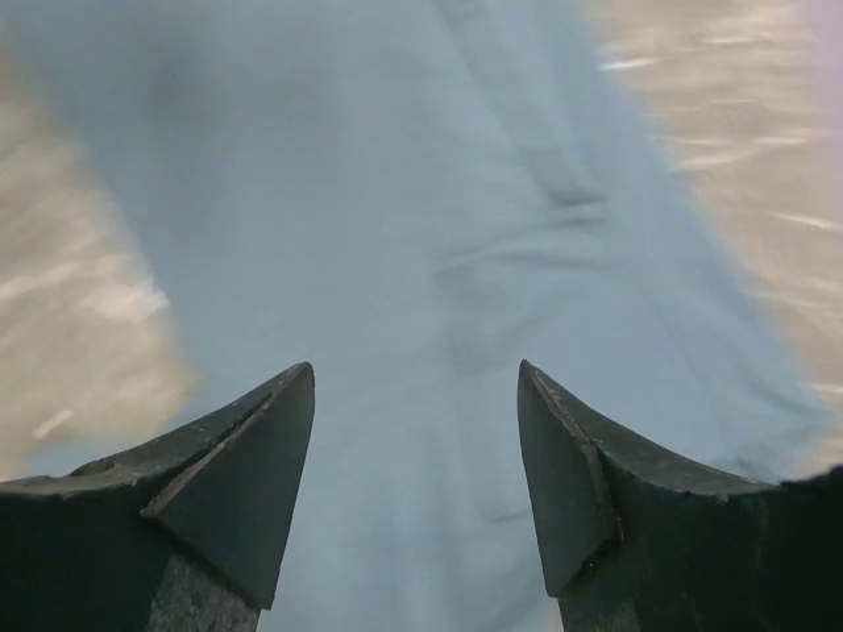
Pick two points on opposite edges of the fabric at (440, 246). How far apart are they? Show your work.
Real size ≈ 37.8 cm
Opposite edges: (191, 351), (657, 155)
Size in pixels = √((657 − 191)² + (351 − 155)²) = 506 px
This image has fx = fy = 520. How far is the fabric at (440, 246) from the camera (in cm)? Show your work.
Distance from the camera = focal length × real size ÷ size in pixels = 520 × 37.8 ÷ 506 = 38.8 cm
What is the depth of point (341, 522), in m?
0.335
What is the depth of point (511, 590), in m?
0.352
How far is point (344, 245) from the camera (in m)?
0.355
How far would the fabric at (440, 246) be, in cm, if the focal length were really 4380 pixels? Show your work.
Distance from the camera = focal length × real size ÷ size in pixels = 4380 × 37.8 ÷ 506 = 327.2 cm
